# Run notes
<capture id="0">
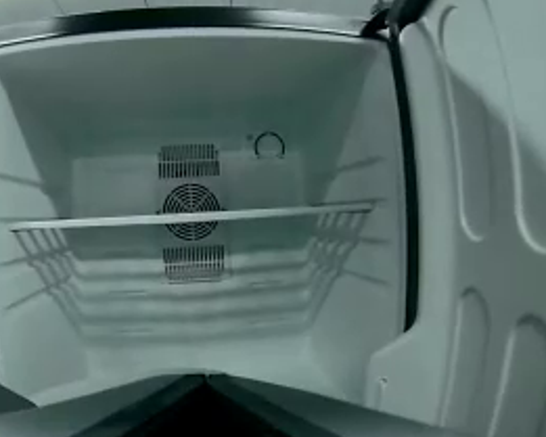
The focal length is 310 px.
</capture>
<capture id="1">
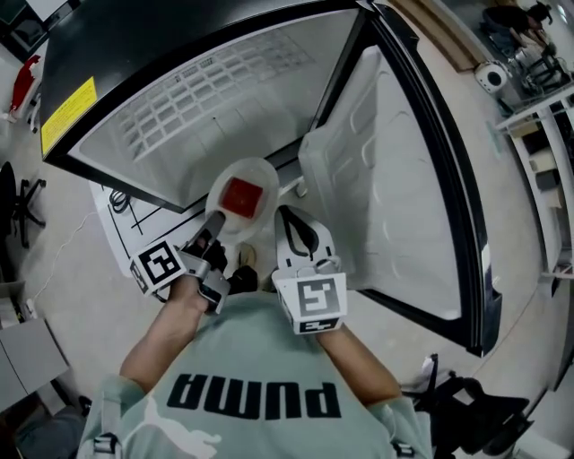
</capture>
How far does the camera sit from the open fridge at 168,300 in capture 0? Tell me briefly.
Roughly 432 millimeters from the viewpoint.
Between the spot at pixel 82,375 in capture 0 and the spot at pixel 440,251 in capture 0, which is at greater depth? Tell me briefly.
That's the spot at pixel 82,375 in capture 0.
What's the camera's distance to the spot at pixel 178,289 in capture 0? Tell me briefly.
The depth is 436 millimeters.
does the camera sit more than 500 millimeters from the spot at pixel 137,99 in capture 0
no
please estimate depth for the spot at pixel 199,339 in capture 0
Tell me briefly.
Depth: 446 millimeters.
